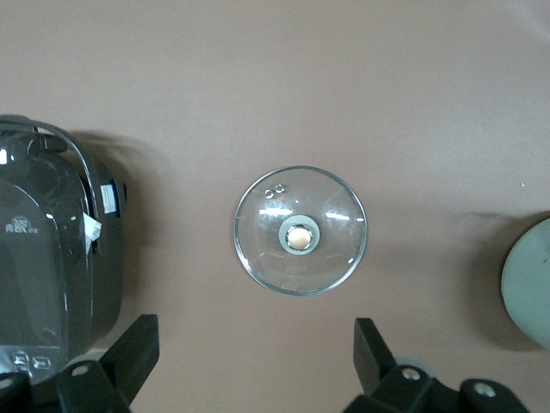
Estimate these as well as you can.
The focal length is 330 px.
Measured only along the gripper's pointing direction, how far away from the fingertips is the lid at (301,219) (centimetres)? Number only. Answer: 40.9
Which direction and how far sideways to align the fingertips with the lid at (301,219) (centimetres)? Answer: right by 5.0
